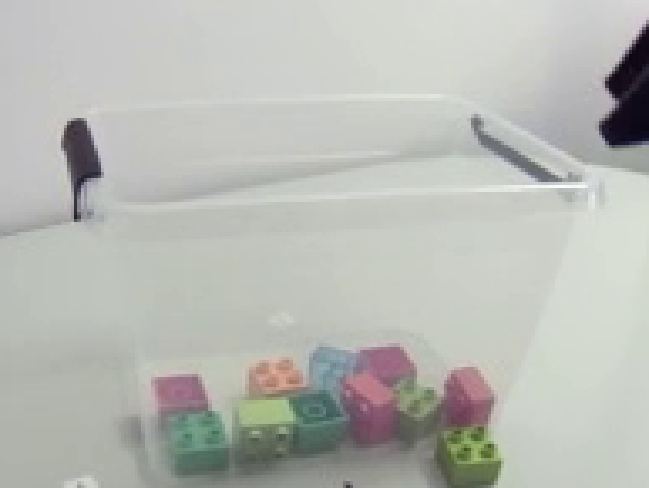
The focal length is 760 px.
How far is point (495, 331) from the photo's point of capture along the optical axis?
17.12 inches

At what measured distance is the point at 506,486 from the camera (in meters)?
0.442

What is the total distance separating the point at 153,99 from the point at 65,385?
36.9 centimetres

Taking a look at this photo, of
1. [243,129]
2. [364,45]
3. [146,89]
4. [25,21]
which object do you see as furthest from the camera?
[364,45]

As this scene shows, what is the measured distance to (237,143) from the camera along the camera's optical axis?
0.500m

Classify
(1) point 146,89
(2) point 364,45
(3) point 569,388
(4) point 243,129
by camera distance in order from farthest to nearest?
(2) point 364,45 > (1) point 146,89 > (3) point 569,388 > (4) point 243,129

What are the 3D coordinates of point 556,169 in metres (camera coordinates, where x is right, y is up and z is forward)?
(0.137, 0.044, 0.431)

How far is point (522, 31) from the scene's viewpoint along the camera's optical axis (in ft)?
3.536

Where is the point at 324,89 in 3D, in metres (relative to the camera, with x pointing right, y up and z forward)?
(0.005, 0.182, 0.895)

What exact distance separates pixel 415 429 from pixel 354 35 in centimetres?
56.6

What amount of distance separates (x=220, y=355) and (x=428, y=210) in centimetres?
12.4

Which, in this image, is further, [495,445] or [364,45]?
[364,45]

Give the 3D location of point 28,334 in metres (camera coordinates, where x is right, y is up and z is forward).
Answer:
(-0.224, -0.069, 0.545)

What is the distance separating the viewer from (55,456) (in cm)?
42.4

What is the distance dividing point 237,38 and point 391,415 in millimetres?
496

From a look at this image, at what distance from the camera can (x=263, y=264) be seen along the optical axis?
348 mm

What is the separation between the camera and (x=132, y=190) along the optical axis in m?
0.463

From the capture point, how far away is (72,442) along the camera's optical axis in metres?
0.437

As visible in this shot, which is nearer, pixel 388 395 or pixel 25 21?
pixel 388 395

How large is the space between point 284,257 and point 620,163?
1190 millimetres

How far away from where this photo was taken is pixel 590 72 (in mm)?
1216

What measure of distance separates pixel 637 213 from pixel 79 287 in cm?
67.1

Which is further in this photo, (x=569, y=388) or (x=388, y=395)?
(x=569, y=388)
